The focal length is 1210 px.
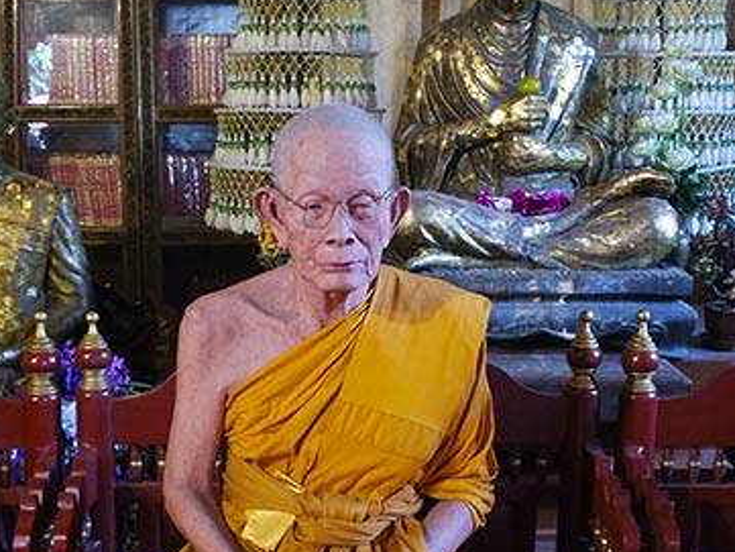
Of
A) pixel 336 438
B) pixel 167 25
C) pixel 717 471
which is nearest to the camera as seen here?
pixel 336 438

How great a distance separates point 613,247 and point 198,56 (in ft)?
6.96

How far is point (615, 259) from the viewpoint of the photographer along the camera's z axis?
4412 millimetres

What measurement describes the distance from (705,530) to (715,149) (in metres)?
2.40

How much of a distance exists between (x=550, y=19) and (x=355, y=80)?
99 cm

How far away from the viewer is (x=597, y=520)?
2628 mm

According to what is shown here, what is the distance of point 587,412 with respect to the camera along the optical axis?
2.68 m

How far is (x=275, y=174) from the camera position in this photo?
2214 mm

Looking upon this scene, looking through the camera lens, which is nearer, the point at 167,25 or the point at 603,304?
the point at 603,304

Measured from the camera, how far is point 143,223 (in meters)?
5.43

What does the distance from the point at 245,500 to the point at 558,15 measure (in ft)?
11.0

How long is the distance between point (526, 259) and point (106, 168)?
82.0 inches

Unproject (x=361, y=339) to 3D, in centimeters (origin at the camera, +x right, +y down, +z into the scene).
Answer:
(-1, 12, 220)

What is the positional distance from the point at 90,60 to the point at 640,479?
362 centimetres

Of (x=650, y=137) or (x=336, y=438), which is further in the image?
(x=650, y=137)

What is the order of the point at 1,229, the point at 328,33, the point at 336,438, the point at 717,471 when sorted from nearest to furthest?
1. the point at 336,438
2. the point at 717,471
3. the point at 1,229
4. the point at 328,33

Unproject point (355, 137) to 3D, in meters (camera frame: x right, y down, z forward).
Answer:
(-0.02, -0.24, 2.14)

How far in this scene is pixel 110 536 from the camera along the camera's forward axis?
2624 millimetres

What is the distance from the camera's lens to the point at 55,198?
12.5 ft

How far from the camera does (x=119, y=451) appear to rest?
2.77m

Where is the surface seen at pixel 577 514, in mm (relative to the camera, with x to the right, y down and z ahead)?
(472, 538, 2719)

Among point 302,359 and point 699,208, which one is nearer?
point 302,359

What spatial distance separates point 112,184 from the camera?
5465mm
